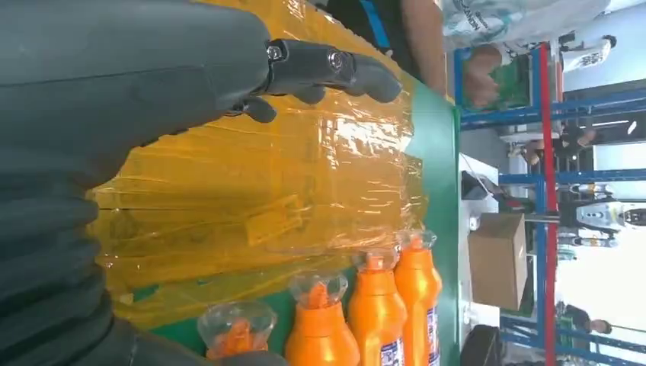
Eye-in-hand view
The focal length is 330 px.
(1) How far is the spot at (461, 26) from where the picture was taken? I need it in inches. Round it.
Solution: 35
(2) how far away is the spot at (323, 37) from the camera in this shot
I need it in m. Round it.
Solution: 0.40
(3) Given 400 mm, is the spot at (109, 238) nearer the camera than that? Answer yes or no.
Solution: yes
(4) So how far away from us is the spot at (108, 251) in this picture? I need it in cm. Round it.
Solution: 21
